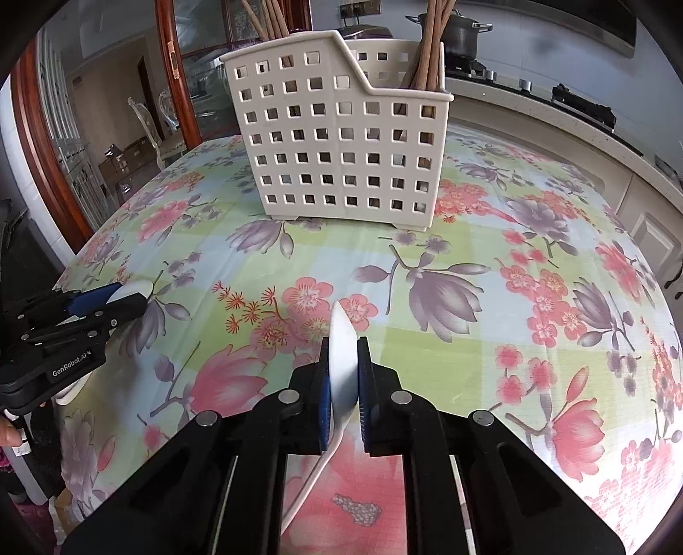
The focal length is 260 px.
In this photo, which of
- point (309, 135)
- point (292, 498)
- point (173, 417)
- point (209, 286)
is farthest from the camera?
point (209, 286)

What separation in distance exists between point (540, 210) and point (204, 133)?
1.489 m

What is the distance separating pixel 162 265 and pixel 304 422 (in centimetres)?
21.0

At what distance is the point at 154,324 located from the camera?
0.159 meters

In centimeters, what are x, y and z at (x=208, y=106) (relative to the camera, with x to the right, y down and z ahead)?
(-71.2, -93.4, 103.3)

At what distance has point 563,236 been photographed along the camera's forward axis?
191 millimetres

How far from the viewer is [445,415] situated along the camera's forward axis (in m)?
0.073

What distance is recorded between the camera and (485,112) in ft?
1.485

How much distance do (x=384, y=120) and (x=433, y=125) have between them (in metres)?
0.030

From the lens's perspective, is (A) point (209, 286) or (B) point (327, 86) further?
(A) point (209, 286)

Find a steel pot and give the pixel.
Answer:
[459, 31]

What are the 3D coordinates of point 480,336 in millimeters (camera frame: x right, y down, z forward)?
(80, 32, 137)

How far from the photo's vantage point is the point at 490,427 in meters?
0.060

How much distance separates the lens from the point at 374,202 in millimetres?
192

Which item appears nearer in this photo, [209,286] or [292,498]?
[292,498]

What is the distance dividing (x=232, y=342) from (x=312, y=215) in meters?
0.118

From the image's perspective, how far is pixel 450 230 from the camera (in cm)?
20.1

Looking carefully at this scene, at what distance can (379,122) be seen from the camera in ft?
0.457

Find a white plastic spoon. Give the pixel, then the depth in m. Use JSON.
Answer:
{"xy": [341, 354], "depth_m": 0.101}
